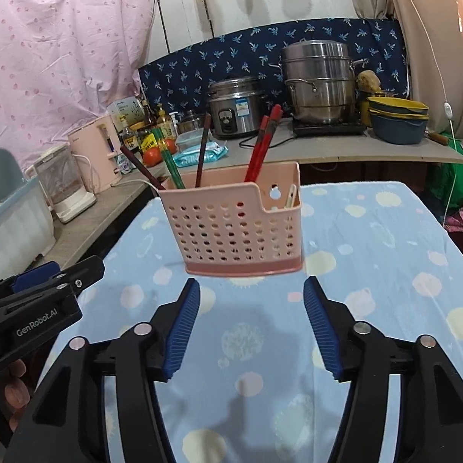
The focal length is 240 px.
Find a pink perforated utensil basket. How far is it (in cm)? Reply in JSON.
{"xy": [232, 227], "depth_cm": 30.2}
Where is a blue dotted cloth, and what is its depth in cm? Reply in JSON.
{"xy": [253, 393], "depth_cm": 20.0}
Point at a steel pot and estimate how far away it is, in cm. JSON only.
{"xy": [236, 102], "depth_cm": 85.2}
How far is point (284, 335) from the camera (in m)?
0.254
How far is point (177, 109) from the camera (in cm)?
120.6
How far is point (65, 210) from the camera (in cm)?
55.5
